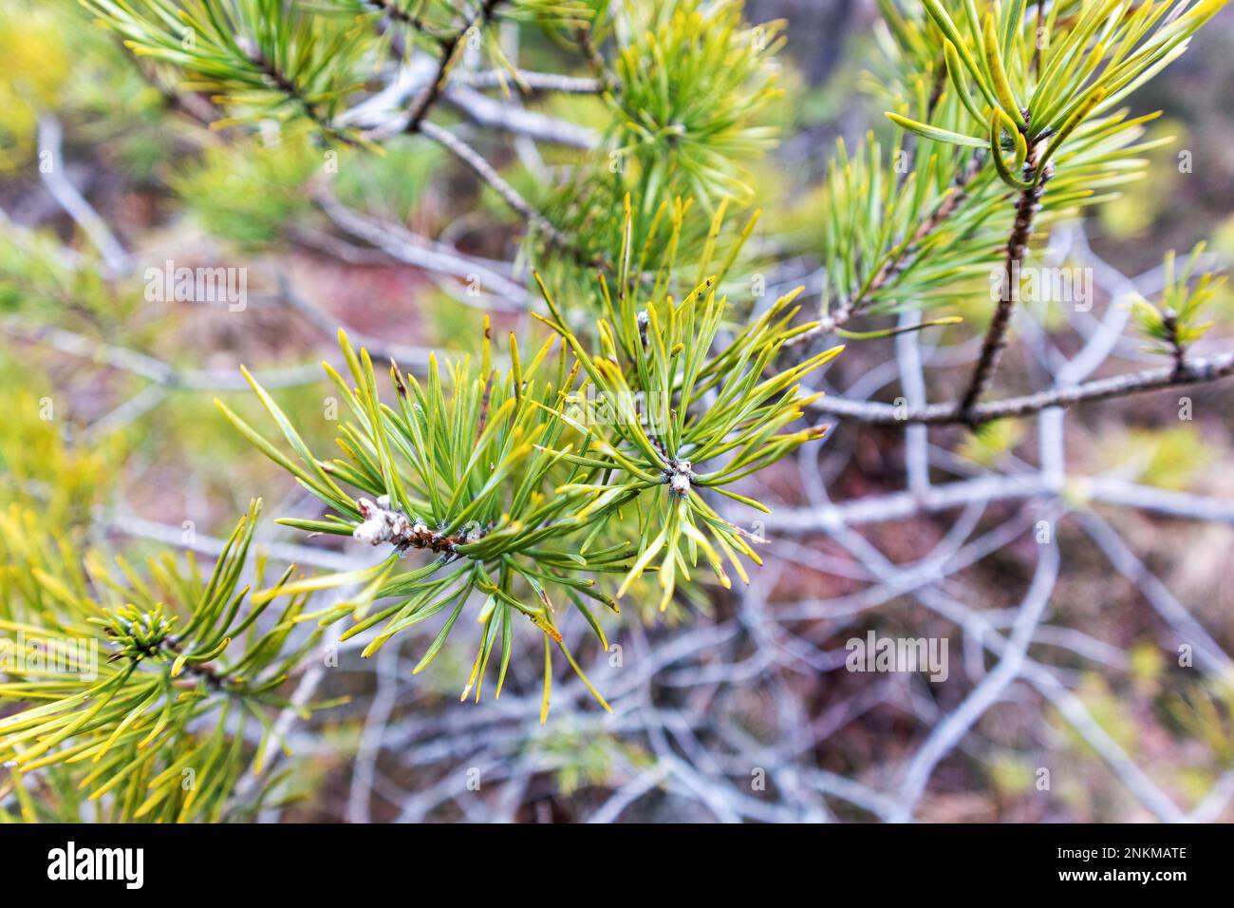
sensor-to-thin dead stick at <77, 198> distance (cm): 46.8
